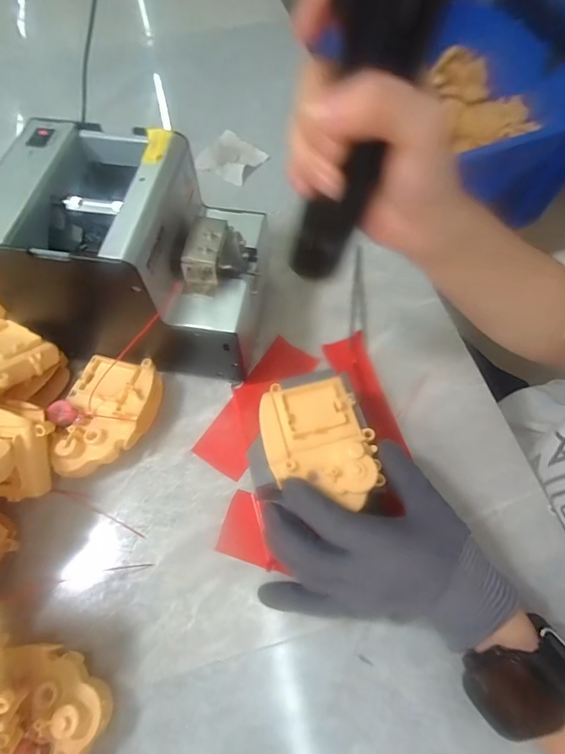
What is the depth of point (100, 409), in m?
0.322
